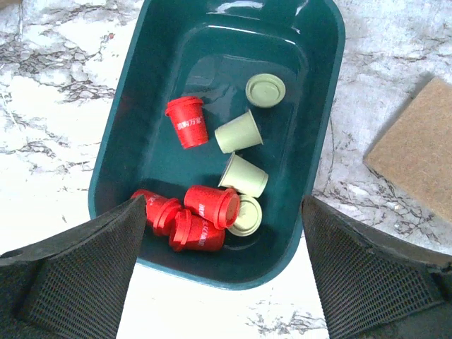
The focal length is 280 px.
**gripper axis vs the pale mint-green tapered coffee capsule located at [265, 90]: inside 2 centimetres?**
no

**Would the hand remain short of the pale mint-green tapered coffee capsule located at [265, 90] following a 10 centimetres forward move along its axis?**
yes

